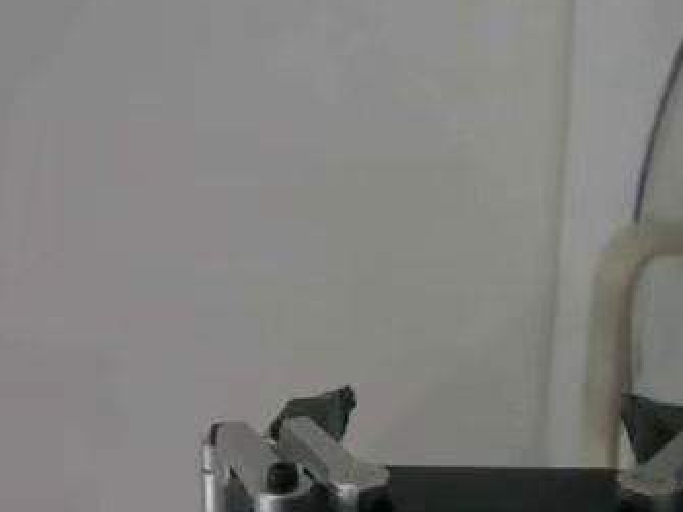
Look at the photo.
1. Please report the distance between the lens and pixel column 480, row 5.
Options: 92 cm | 61 cm | 137 cm | 41 cm
41 cm
2. Depth reading at pixel column 187, row 431?
Options: 52 cm | 105 cm
52 cm
3. Depth of pixel column 591, row 31 from the viewer?
Options: 36 cm | 71 cm
36 cm
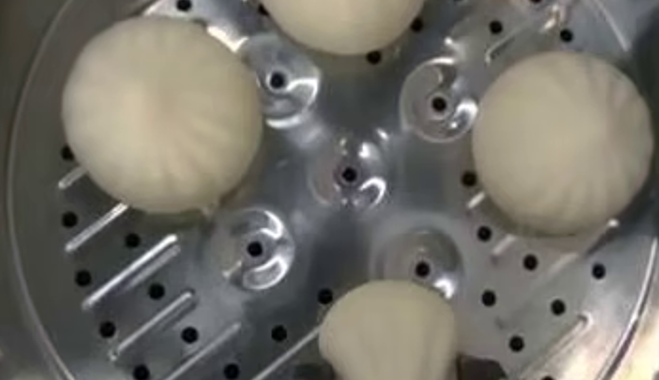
4. Please report the distance between the lens and pixel column 268, row 308.
Options: 26 cm | 122 cm | 263 cm | 57 cm
26 cm
5. Depth reading at pixel column 642, row 318?
Options: 12 cm | 25 cm
25 cm
6. Depth of pixel column 433, row 31 from the viewer?
Options: 81 cm | 28 cm | 48 cm | 139 cm
28 cm
